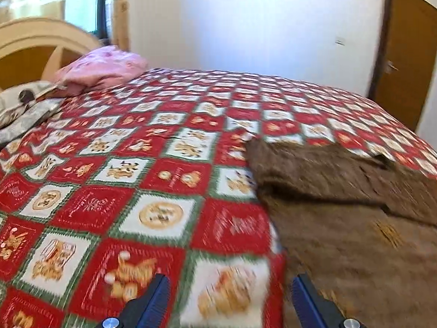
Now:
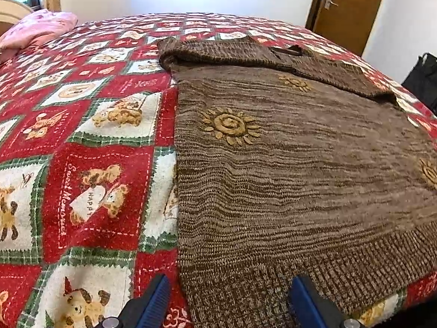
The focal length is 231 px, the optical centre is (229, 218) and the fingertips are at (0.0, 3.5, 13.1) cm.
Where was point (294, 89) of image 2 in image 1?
[388, 245]
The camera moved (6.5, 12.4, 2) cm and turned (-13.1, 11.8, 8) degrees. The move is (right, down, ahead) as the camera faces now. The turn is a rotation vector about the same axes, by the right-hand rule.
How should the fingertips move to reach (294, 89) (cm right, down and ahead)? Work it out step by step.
In image 1: (388, 245)
Lens distortion: too large to triangulate
Estimated depth ≈ 27.2 cm
Right of the camera ≈ 8.9 cm
Down from the camera ≈ -17.6 cm
Offset = (right, down, depth) - fingertips = (8.9, -17.6, 27.2) - (0.0, 3.5, 13.1) = (8.9, -21.1, 14.1) cm
Is that point where the fingertips would close? no
